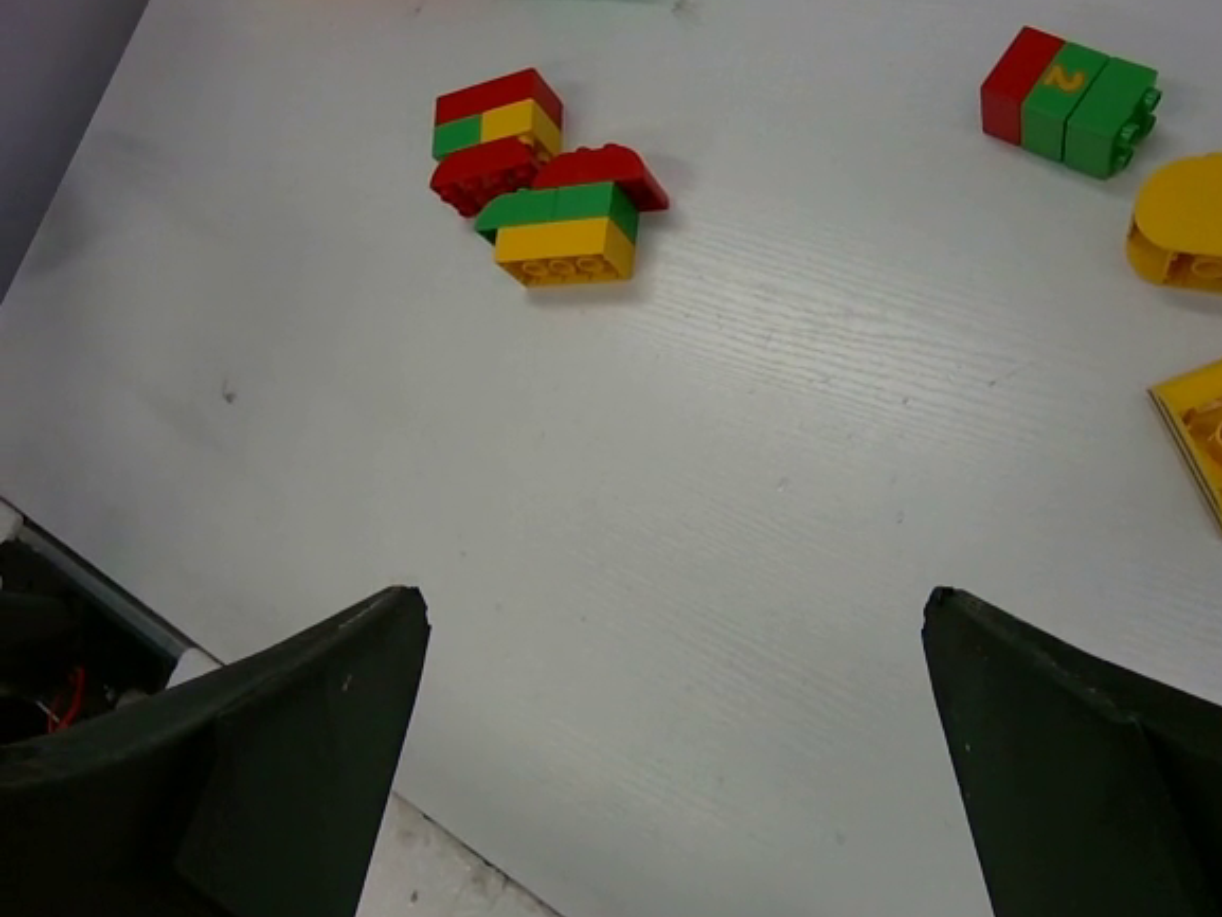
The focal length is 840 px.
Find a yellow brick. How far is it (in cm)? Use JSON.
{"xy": [524, 121], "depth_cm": 43.4}
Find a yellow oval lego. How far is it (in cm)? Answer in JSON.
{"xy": [1220, 225], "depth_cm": 29.7}
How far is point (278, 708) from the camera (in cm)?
9.7
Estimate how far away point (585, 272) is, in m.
0.426
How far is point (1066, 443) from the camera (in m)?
0.331
